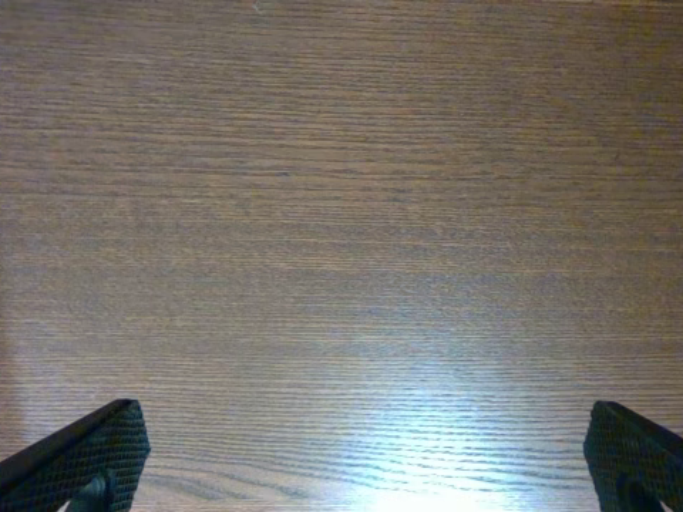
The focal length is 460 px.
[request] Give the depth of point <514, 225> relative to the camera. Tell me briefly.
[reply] It's roughly 24.7 cm from the lens.
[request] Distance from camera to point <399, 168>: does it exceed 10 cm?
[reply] Yes
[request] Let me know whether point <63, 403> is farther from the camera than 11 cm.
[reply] Yes
